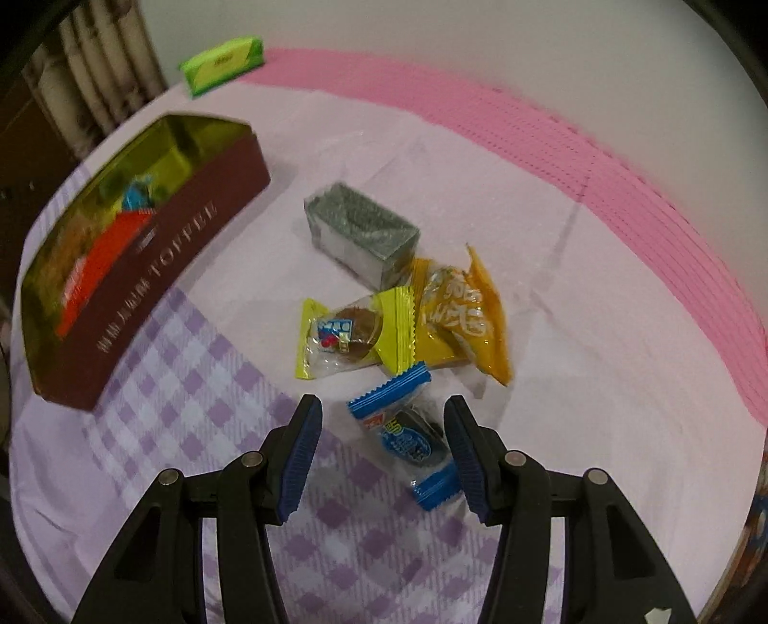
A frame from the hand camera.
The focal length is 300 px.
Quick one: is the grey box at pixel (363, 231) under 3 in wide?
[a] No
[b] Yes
b
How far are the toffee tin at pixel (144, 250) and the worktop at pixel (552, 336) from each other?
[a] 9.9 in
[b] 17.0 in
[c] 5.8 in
a
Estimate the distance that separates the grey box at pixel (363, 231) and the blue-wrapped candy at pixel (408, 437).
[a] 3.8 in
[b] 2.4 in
a
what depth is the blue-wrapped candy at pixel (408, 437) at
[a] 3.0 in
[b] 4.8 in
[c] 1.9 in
b
